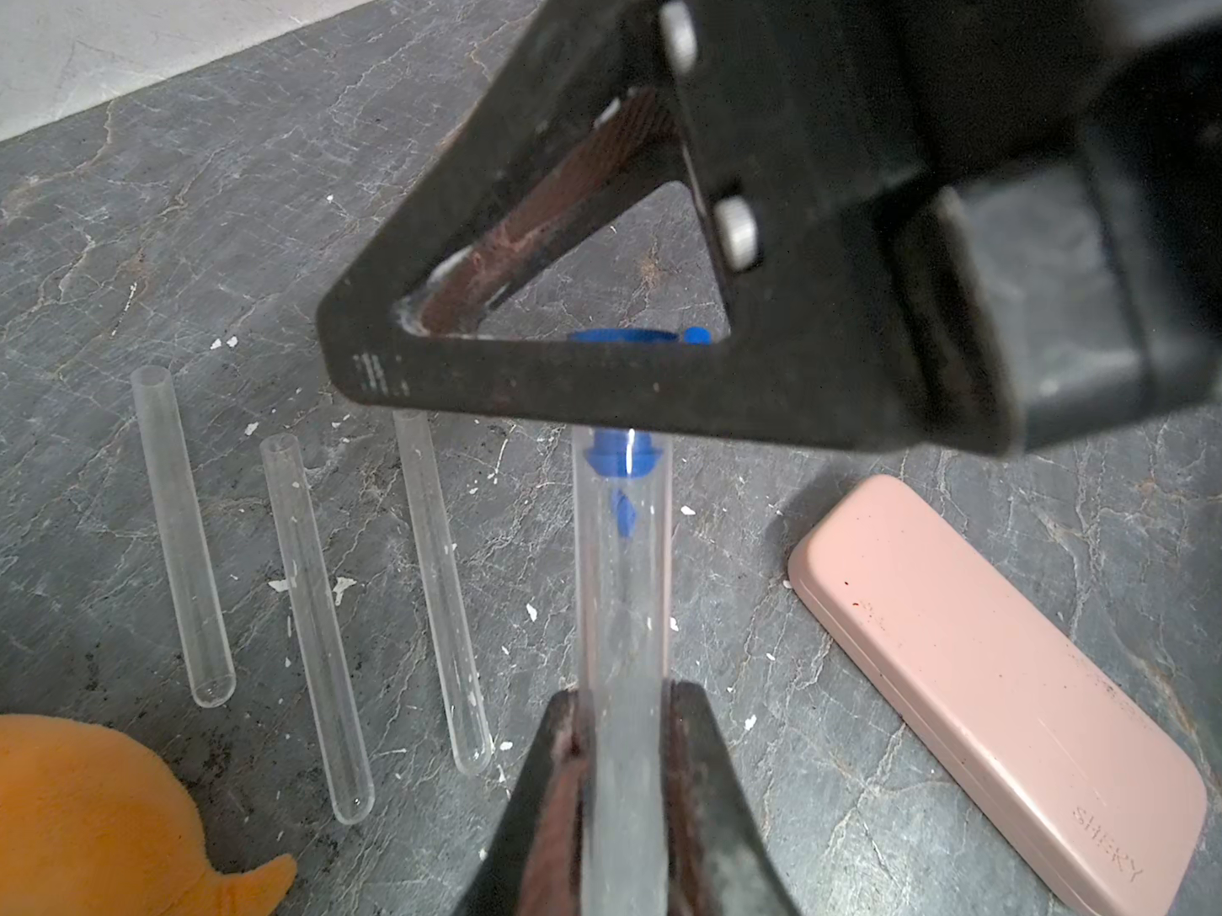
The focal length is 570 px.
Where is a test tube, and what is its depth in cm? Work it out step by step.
Position in the image: (333, 705)
Endpoints: (277, 434), (357, 821)
Apparent size = √((357 − 277)² + (821 − 434)²) = 395 px
True size ≈ 15.6 cm
Distance from the camera = focal length × true size / apparent size = 570 × 15.6 / 395 = 22.5 cm
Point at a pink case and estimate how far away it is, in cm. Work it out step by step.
Position in the image: (1069, 768)
Endpoints: (943, 763), (1072, 645)
Apparent size = √((1072 − 943)² + (763 − 645)²) = 175 px
True size ≈ 7.2 cm
Distance from the camera = focal length × true size / apparent size = 570 × 7.2 / 175 = 23.5 cm
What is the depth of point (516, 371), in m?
0.08
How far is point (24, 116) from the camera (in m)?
0.35
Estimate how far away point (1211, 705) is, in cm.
26.2
